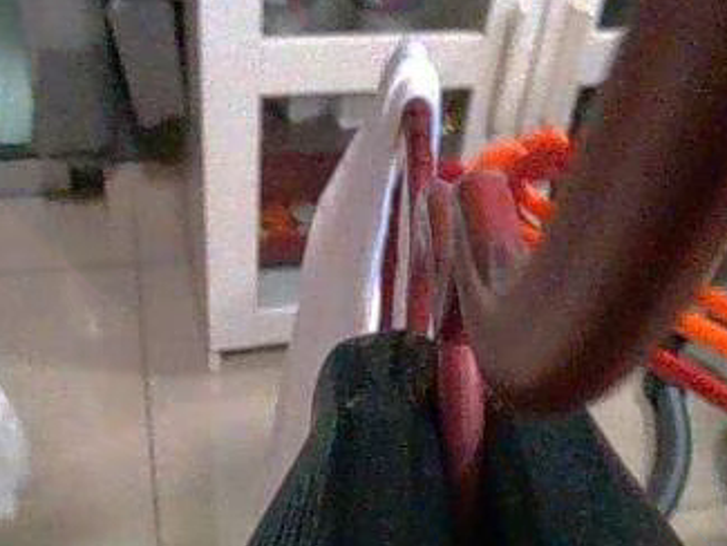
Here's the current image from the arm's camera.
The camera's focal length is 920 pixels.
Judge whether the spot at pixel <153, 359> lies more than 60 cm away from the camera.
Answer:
Yes
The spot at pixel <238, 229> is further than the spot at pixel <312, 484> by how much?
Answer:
93.2 cm
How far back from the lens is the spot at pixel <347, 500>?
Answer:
6.5 cm
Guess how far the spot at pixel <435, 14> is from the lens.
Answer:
92.5 cm
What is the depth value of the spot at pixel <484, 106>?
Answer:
97.8 cm
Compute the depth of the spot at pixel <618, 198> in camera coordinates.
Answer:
5.1 cm
